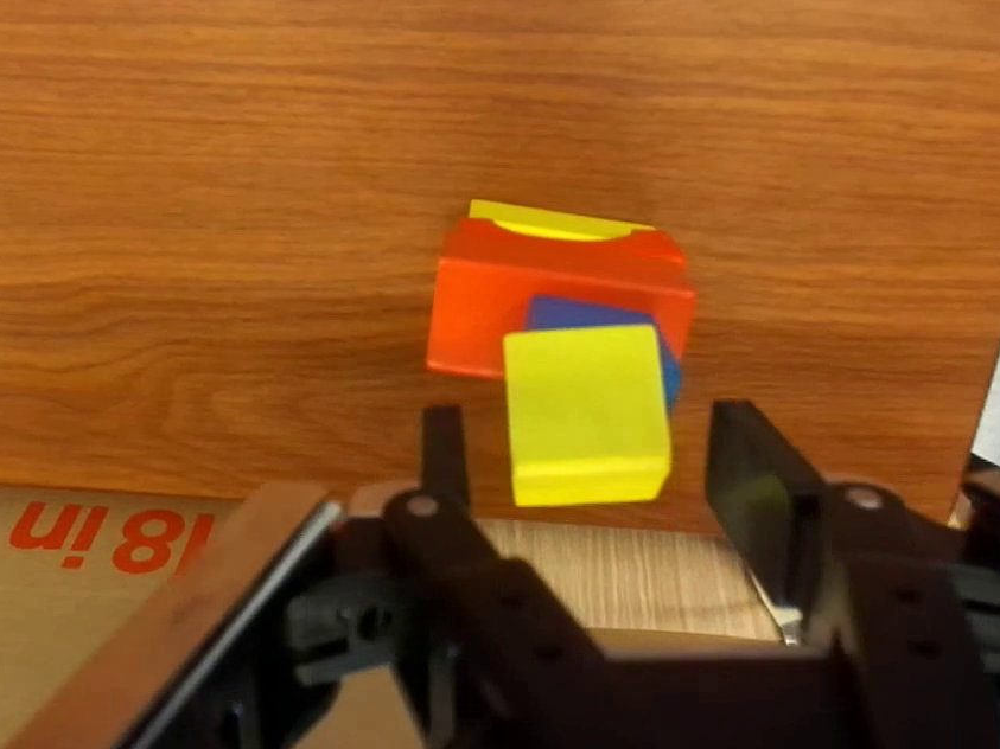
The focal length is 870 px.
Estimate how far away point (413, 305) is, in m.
0.307
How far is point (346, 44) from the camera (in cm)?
27.5
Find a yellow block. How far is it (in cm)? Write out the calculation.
Pixel: (591, 447)
Edges: (509, 421), (666, 410)
Size in the image = sqrt((666 - 509)^2 + (421 - 410)^2) = 157 px
Real size: about 3.0 cm
Depth = focal length * real size / size in the image = 870 * 3.0 / 157 = 16.6 cm
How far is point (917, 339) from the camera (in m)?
0.302
